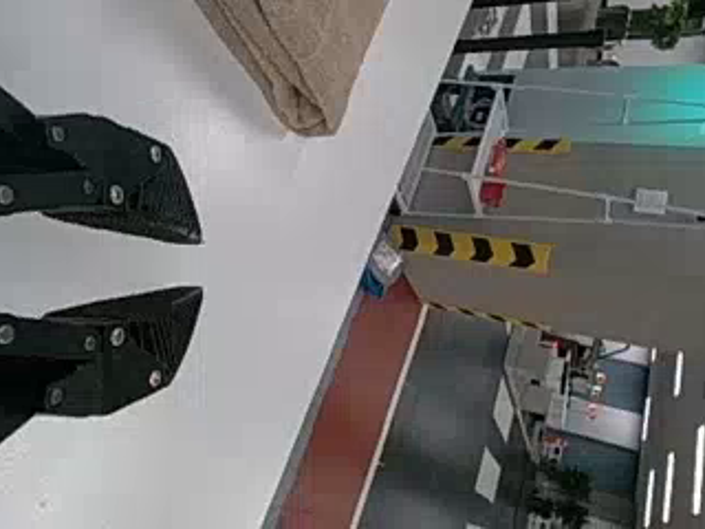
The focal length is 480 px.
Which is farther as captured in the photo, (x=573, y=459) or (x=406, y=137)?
(x=573, y=459)

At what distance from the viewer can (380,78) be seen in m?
0.502

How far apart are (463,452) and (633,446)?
9938mm

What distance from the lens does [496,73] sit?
282.3 centimetres

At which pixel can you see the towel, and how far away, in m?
(313, 54), 0.309 m

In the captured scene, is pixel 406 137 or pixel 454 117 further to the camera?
pixel 454 117

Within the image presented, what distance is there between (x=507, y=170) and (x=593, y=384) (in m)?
11.400

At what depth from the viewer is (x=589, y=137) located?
2316 millimetres

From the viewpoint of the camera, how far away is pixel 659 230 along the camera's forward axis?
1.954 m

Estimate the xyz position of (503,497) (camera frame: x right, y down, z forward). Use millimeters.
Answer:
(2664, 4104, 8345)

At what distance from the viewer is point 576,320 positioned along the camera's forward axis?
2.483 m

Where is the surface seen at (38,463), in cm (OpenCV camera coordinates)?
(-15.9, 10.1, 24.5)

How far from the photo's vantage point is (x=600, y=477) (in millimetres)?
12490

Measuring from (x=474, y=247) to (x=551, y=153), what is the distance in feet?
2.090

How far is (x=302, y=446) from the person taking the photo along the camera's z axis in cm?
217.1

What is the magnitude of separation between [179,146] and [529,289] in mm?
2328

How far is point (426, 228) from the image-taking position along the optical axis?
2.392 m

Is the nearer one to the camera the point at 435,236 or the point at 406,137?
the point at 406,137
